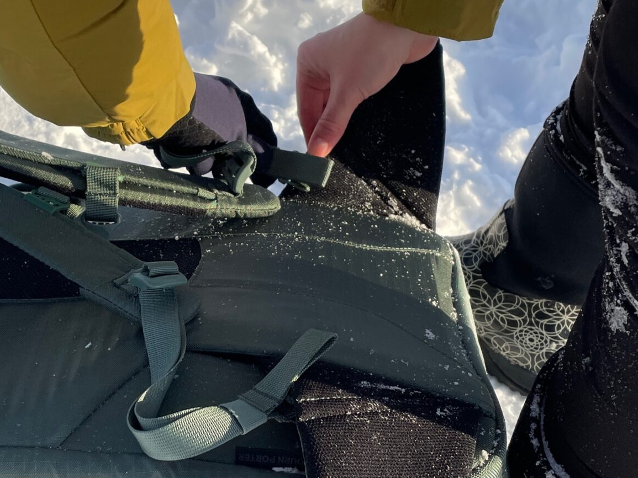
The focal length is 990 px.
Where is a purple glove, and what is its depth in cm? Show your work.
Pixel: (213, 126)
Opposite edges: (155, 153), (257, 105)
Apparent size = √((257 − 155)² + (153 − 105)²) = 113 px
True size ≈ 7.6 cm
Depth = focal length × true size / apparent size = 990 × 7.6 / 113 = 66.6 cm
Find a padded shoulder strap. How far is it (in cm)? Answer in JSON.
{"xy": [24, 168], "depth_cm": 54.9}
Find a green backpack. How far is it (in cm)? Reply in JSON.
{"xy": [77, 421], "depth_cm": 49.0}
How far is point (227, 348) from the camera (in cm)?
50.6
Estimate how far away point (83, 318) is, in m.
0.531
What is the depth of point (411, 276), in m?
0.573
